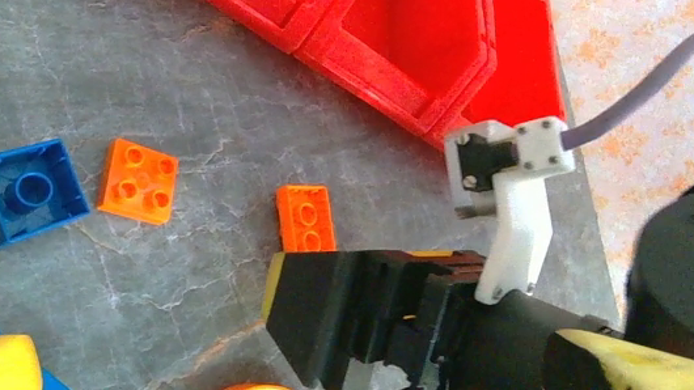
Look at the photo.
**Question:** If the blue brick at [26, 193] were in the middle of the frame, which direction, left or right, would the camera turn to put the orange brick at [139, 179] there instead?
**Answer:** right

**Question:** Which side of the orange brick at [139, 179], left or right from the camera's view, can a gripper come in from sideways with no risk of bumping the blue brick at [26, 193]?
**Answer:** right

